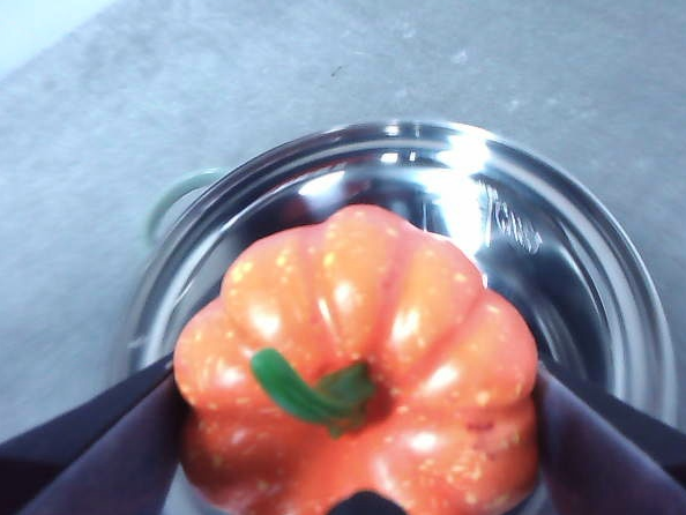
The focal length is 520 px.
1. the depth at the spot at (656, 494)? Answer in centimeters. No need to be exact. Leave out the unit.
8
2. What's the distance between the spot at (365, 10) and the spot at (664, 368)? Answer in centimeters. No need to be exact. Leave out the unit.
49
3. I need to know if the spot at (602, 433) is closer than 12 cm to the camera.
Yes.
